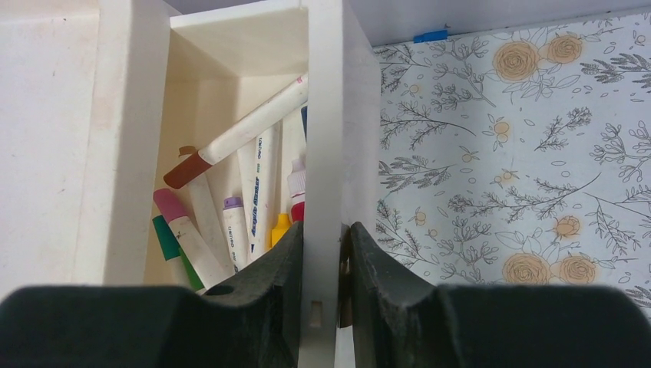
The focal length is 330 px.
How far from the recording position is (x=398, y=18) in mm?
320

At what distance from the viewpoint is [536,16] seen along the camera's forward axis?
12.13 inches

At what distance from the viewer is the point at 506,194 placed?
314 mm

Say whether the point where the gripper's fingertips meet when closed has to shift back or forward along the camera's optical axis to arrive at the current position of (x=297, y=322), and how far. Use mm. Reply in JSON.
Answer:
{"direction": "back", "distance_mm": 41}

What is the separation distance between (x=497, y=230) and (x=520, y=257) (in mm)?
32

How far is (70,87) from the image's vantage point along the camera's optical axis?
6.33 inches

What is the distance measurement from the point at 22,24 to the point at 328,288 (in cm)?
20.1

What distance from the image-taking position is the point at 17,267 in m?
0.16

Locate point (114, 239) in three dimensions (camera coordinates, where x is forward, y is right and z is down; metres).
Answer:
(0.138, -0.090, 0.022)

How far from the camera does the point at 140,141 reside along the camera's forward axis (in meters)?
0.15

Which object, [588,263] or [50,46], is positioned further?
[588,263]

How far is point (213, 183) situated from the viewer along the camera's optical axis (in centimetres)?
20.2

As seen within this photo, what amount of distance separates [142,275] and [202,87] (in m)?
0.12

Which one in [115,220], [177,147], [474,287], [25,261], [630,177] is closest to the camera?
[474,287]

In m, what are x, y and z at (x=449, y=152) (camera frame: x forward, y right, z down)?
(0.332, 0.121, -0.035)

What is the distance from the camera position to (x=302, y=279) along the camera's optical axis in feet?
0.39

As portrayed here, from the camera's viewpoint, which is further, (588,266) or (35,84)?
(588,266)

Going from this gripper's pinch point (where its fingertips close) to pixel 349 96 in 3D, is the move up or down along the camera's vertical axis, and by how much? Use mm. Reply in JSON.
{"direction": "up", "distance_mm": 54}

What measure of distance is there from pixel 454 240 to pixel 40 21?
34.2 centimetres

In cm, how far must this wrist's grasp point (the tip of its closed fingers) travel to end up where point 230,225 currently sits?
6.9

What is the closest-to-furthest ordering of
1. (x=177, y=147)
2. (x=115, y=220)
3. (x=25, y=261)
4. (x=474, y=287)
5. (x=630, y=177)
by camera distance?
(x=474, y=287)
(x=115, y=220)
(x=25, y=261)
(x=177, y=147)
(x=630, y=177)

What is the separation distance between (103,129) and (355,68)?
0.367ft

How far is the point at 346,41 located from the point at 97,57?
0.11 m

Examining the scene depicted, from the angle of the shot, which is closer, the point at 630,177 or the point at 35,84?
the point at 35,84

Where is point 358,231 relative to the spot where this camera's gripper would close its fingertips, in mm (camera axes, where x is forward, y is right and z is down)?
(-25, 12, -2)

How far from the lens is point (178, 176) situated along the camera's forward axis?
18.9 centimetres

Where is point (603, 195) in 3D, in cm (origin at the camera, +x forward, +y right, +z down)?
(28.9, 24.3, 0.6)
